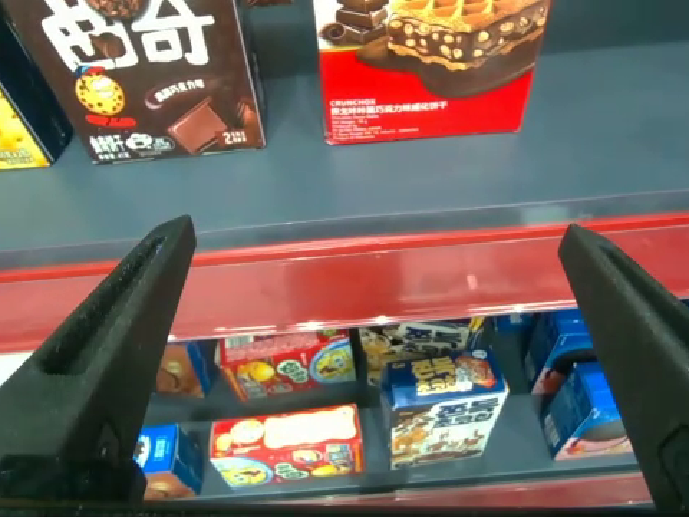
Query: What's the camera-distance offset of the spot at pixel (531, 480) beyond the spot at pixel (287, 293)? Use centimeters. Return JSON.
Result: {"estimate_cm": 28.8}
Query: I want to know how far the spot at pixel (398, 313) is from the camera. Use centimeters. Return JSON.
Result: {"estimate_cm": 23.1}
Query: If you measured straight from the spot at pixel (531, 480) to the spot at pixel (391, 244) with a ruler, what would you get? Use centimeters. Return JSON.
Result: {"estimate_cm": 42.7}
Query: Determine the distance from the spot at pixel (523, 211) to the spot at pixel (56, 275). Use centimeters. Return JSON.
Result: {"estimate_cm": 21.8}
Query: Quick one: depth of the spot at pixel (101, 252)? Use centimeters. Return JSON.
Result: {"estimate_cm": 21.7}
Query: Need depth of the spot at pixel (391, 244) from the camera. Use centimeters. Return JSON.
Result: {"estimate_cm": 21.7}
